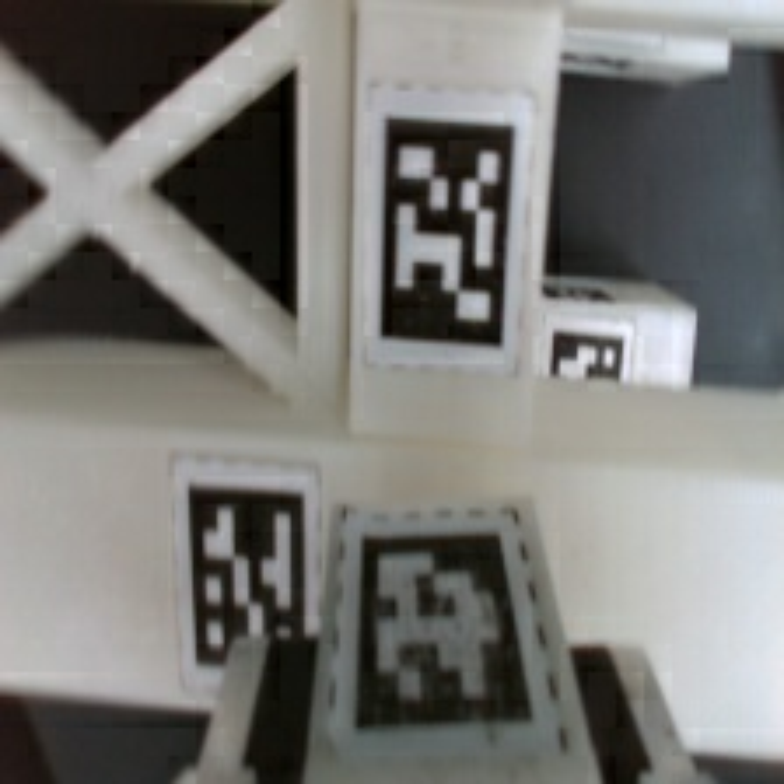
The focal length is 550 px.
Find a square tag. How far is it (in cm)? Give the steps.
Pixel: (446, 239)
Opposite edges: (369, 226), (523, 234)
Span in the image = √((523 - 369)² + (234 - 226)²) = 154 px
True span ≈ 2.6 cm
Distance = focal length · true span / span in the image = 550 · 2.6 / 154 = 9.3 cm
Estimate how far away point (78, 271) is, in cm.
19.1
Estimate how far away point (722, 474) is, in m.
0.10
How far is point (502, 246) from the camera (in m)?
0.09
